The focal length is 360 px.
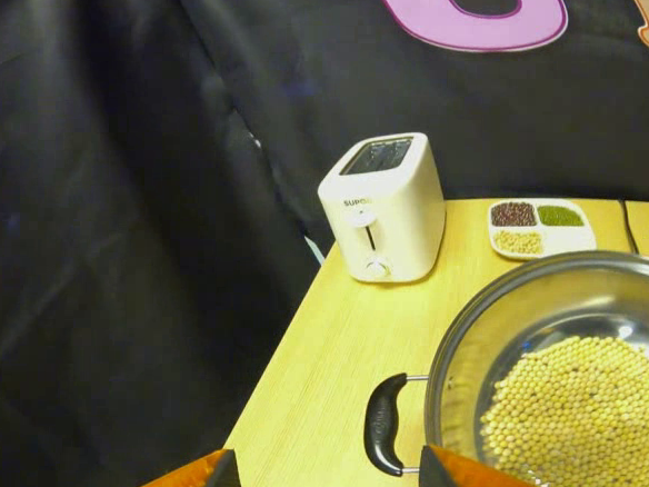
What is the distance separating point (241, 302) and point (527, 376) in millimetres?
509

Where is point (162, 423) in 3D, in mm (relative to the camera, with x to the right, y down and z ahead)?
(-256, 304, 444)

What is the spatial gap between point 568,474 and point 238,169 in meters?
0.702

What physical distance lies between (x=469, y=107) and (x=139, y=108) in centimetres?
51.7

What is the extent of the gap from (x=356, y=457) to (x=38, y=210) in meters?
0.508

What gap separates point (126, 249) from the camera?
1.521ft

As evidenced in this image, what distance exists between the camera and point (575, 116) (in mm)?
413

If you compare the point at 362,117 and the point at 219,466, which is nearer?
the point at 219,466

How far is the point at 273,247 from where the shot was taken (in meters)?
0.726

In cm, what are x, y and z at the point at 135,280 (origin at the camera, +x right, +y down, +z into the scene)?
(-27.8, 5.1, 46.9)

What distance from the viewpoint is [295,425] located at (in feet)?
1.073

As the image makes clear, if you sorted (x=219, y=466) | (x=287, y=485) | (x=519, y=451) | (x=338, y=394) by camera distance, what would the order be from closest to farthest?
(x=219, y=466)
(x=519, y=451)
(x=287, y=485)
(x=338, y=394)

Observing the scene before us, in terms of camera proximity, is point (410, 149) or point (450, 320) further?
point (410, 149)

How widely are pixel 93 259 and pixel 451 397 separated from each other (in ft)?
1.545

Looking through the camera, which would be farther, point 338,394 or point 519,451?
point 338,394

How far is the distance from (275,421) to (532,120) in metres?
0.595

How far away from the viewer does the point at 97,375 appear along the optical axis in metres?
0.382

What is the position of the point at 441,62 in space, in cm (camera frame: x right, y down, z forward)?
(17.4, -32.6, 46.3)

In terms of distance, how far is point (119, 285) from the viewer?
0.447 meters

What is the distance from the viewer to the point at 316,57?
535 millimetres

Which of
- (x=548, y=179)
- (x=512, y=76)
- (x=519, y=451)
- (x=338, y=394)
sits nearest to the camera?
(x=519, y=451)

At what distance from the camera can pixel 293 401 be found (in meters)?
0.358

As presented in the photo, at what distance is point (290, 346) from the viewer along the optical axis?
0.441 m
